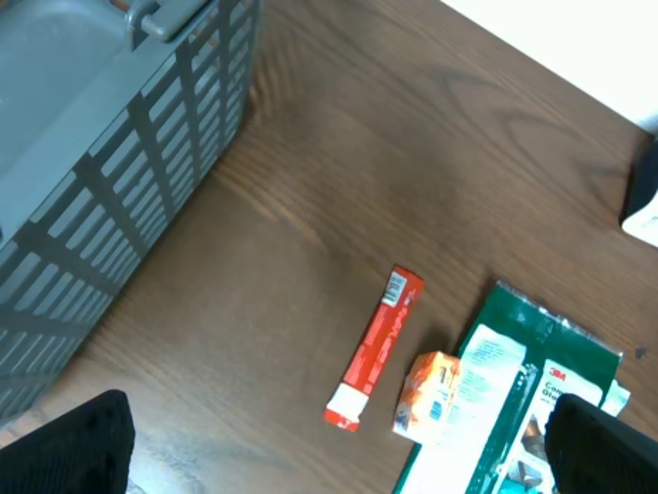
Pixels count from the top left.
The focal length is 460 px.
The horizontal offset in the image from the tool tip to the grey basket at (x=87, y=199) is 12.5 cm left.
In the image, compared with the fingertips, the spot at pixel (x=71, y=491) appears lower.
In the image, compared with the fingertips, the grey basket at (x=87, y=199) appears higher.
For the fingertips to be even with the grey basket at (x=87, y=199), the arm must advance 14.2 cm.
